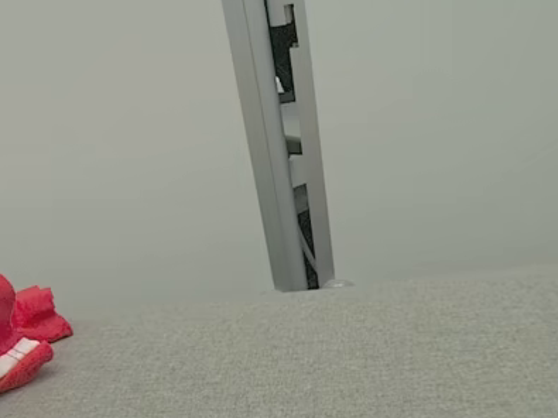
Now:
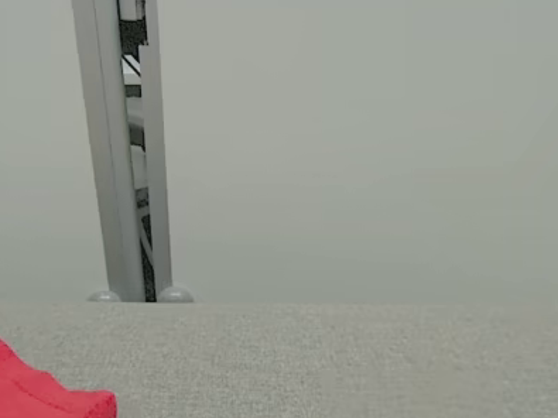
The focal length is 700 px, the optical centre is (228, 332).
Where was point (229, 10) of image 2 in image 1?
out of view
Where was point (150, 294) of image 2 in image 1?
[313, 286]
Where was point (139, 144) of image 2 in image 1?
[296, 149]
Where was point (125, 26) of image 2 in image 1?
[275, 32]
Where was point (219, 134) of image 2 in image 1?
[373, 121]
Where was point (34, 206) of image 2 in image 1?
[200, 214]
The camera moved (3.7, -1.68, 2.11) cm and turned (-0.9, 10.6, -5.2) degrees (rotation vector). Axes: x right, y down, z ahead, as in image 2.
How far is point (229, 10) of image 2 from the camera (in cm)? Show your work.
In image 1: out of view, so can't triangulate
Estimated depth ≈ 55.4 cm
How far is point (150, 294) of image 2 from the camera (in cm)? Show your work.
In image 1: (313, 286)
Lens distortion: small
Corrected for the turn = (313, 286) rotated by (0.9, -10.6, 5.2) degrees = (188, 277)
Disparity in x = 188 - 150 = 38 px
Pixels from centre = 188 - 228 = -40 px
Depth = (focal length × move right - pixels from centre × move ahead) / disparity = (700 × 3.7 - (-40) × 2.11) / 38 = (2590 - (-84.4)) / 38 = 2674.4 / 38 = 70.4 cm
